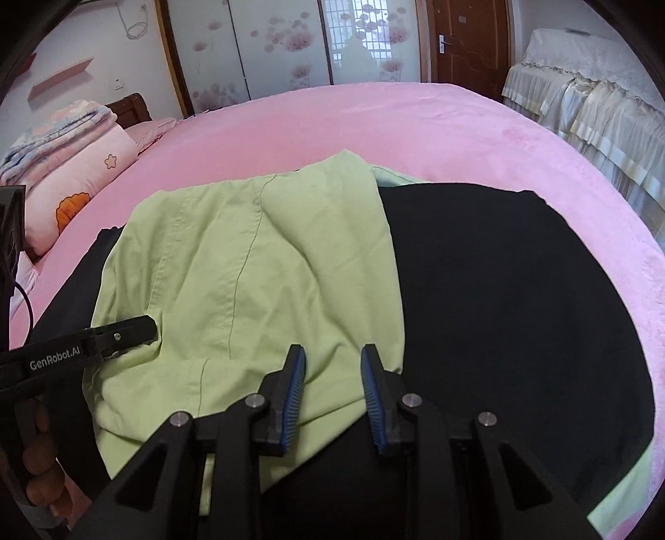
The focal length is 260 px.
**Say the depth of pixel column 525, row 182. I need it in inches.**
approx. 9.2 in

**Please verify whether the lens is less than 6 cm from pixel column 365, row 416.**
nope

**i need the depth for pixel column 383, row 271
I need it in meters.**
approx. 0.143 m

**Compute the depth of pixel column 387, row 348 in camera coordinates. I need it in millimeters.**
approx. 121 mm

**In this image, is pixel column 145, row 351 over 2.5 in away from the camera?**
yep

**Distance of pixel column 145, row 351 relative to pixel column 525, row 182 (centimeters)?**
approx. 42.4 cm

